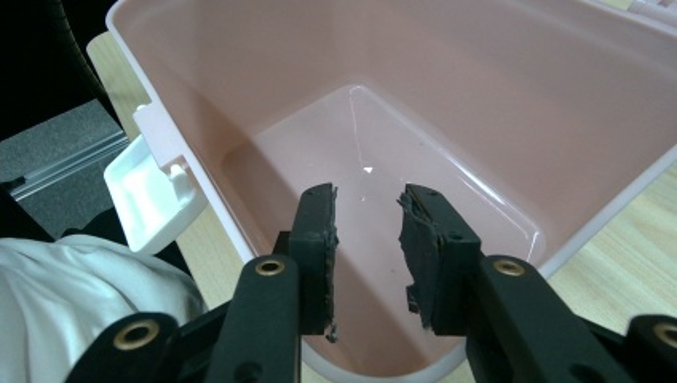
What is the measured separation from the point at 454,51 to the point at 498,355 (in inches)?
7.04

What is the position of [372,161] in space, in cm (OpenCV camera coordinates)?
(2.6, -2.1, 25.9)

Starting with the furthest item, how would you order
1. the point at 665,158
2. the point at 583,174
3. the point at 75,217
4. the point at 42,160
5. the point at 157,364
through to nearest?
the point at 42,160 → the point at 75,217 → the point at 583,174 → the point at 665,158 → the point at 157,364

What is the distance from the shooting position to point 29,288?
21.6 cm

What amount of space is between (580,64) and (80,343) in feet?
0.96

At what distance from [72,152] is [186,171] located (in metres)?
1.36

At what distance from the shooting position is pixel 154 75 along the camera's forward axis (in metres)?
0.19

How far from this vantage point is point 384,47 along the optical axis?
0.25m

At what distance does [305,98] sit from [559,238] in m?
0.21

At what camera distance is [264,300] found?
6.0 cm

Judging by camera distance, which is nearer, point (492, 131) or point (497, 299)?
point (497, 299)

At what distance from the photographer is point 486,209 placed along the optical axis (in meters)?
0.23

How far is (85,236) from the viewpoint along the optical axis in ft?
0.97

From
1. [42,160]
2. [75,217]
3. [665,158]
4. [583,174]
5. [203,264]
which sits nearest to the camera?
[665,158]

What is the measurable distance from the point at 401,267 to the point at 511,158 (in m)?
0.09

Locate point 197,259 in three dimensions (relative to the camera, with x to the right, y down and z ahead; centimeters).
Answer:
(-9.4, 4.6, 23.0)

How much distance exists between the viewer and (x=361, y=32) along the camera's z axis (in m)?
0.26

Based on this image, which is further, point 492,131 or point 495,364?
point 492,131

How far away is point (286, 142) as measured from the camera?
0.28 meters

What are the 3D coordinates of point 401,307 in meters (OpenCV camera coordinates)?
(0.036, 0.067, 0.199)

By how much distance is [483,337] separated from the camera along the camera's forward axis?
6.6cm

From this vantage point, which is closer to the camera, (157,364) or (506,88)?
(157,364)

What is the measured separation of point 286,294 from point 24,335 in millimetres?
218
